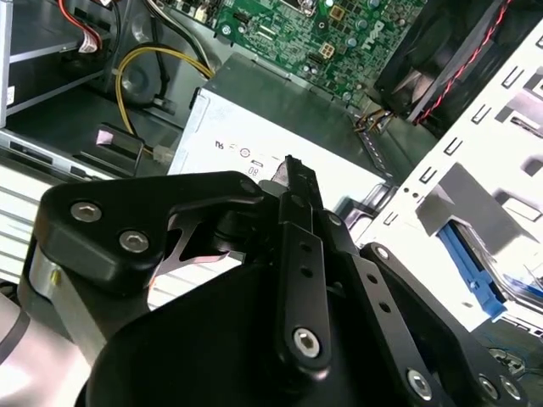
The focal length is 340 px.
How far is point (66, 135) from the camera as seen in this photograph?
0.258m

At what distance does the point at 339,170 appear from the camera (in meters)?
0.222

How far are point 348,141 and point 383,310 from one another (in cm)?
19.3

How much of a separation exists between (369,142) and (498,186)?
217mm

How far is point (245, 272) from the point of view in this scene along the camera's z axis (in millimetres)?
87

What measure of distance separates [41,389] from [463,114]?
49.5 cm

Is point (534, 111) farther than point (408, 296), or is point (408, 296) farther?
point (534, 111)

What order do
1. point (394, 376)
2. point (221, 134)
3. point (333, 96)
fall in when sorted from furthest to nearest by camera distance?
point (333, 96), point (221, 134), point (394, 376)

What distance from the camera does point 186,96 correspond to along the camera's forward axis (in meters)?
0.351

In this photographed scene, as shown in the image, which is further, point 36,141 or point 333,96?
point 333,96

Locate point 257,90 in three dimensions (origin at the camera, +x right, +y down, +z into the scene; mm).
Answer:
(-10, -84, 252)

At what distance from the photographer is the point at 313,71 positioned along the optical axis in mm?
316

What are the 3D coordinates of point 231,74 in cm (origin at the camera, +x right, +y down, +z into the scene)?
(-3.0, -9.7, 25.4)

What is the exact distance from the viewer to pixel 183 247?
0.105 meters

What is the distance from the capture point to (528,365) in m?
1.877

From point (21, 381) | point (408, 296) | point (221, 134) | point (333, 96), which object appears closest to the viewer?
point (408, 296)

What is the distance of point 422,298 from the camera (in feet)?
0.317

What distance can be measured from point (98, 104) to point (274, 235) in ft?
0.992

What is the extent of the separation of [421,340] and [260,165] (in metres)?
0.153

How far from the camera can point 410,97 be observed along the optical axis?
225mm

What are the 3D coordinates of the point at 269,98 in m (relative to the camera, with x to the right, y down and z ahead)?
(-0.001, -0.076, 0.248)

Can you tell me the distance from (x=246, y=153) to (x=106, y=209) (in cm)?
14.6

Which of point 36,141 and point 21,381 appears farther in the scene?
point 21,381
